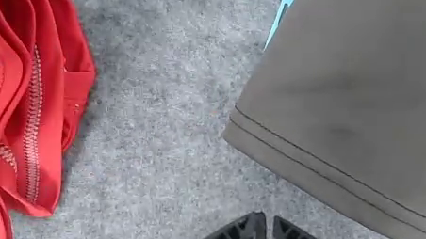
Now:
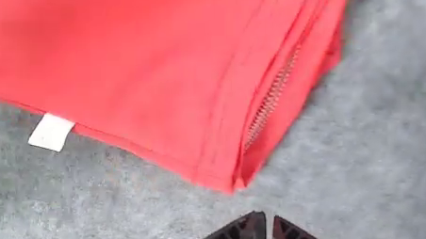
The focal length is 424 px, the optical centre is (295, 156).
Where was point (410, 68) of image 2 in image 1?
[165, 59]
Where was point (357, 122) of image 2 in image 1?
[141, 119]
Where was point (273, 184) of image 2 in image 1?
[90, 203]
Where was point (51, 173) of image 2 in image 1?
out of view
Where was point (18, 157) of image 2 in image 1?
out of view
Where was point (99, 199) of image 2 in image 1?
out of view
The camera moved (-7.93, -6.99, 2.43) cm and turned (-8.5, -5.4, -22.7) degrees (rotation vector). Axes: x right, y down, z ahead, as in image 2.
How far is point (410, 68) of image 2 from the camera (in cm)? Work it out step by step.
In image 1: (165, 59)
Lens distortion: small
With the camera's turn undone = (165, 59) rotated by (8.5, 5.4, 22.7) degrees = (262, -43)
Shift in x = 262 − 410 = -148 px
Pixels from centre = 262 − 295 = -33 px
Depth = (focal length × move right − pixels from centre × move ahead) ÷ shift = (424 × (-7.93) − (-33) × 2.43) ÷ (-148) = (-3362.32 − (-80.19)) ÷ (-148) = -3282.13 ÷ (-148) = 22.2 cm
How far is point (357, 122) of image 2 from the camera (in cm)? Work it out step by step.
In image 1: (141, 119)
Lens distortion: small
With the camera's turn undone = (141, 119) rotated by (8.5, 5.4, 22.7) degrees = (218, 8)
Shift in x = 218 − 357 = -139 px
Pixels from centre = 218 − 295 = -77 px
Depth = (focal length × move right − pixels from centre × move ahead) ÷ shift = (424 × (-7.93) − (-77) × 2.43) ÷ (-139) = (-3362.32 − (-187.11)) ÷ (-139) = -3175.21 ÷ (-139) = 22.8 cm
